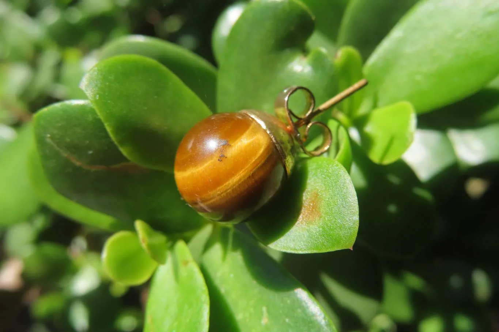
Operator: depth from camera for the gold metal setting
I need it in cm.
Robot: 4.7
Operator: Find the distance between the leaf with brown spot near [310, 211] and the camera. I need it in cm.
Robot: 4.6
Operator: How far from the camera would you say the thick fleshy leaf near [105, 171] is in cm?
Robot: 5.3
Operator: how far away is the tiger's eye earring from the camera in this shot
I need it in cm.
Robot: 4.5
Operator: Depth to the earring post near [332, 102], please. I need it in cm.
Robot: 4.9
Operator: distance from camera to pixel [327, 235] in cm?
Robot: 4.3
